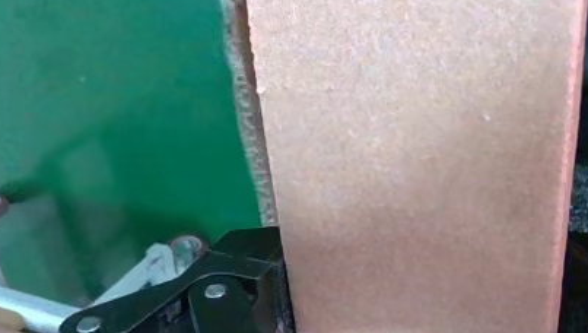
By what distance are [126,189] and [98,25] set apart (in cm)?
52.5

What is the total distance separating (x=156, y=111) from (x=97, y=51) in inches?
8.79

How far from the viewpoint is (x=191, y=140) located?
1.789 meters

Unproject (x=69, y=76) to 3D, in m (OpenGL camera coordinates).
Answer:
(-0.633, 0.253, -1.898)

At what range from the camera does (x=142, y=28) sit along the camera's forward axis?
168.1cm

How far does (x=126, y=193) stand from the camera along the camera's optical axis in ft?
6.701

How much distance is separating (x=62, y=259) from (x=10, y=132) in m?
0.515

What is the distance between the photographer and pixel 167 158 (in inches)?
73.62

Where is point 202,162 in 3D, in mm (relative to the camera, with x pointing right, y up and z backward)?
(-251, 8, -1814)

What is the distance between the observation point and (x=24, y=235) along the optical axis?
8.019 ft

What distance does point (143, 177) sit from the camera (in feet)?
6.449

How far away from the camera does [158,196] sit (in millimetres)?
1973

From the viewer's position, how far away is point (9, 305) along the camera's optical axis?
1.464 meters

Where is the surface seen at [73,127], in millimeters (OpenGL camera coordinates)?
(-656, 114, -2001)

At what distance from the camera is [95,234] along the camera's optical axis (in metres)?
2.230
